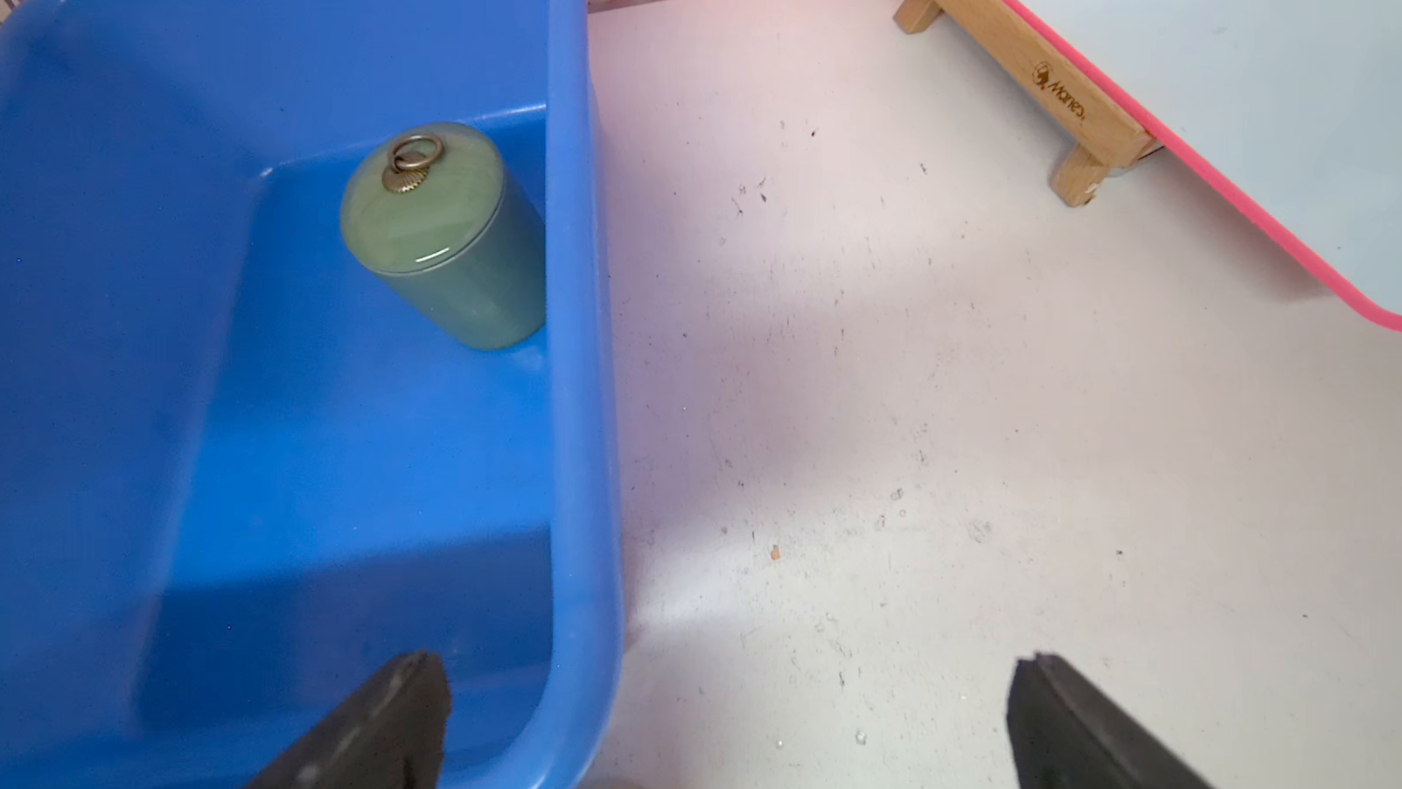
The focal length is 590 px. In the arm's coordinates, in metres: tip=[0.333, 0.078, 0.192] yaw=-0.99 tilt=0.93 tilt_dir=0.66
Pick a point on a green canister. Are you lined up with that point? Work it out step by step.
Green canister: pixel (442, 226)
Where the gripper would land if lowered vertically: (786, 677)
Gap right in the picture ~ -0.146 m
Gap up in the picture ~ 0.169 m
Picture right, in the arm's axes = (cos(yaw), sin(yaw)) = (cos(-0.99), sin(-0.99)) = (0.549, -0.836)
Picture up, in the arm's axes = (-sin(yaw), cos(yaw)) = (0.836, 0.549)
Move = gap right * picture right + gap up * picture up = -0.146 * (0.549, -0.836) + 0.169 * (0.836, 0.549) = (0.061, 0.215) m
Target = tip + move = (0.333, 0.078) + (0.061, 0.215) = (0.394, 0.293) m
Distance to move = sqrt(0.061**2 + 0.215**2) = 0.223 m
Lined up (within 0.02 m)? 0.223 >= 0.02, so no
